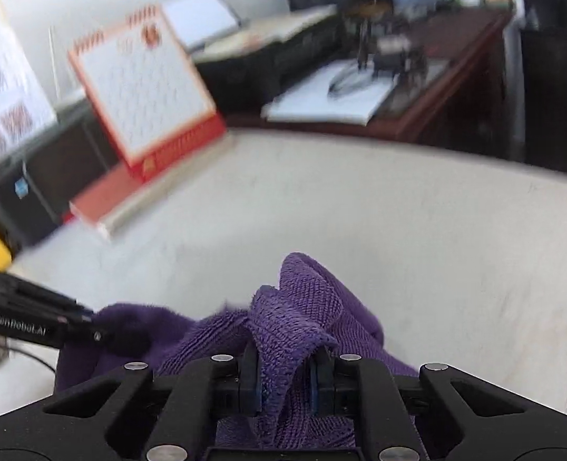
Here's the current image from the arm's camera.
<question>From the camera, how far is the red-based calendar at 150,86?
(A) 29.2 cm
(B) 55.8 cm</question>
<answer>(B)</answer>
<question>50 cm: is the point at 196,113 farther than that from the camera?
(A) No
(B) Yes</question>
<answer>(B)</answer>
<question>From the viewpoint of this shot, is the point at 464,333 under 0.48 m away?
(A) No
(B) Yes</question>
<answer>(B)</answer>
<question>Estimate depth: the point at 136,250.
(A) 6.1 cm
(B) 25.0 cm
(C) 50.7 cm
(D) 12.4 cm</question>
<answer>(C)</answer>
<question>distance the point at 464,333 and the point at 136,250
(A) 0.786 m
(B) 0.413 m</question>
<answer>(B)</answer>
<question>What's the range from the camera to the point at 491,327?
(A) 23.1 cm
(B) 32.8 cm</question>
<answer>(B)</answer>
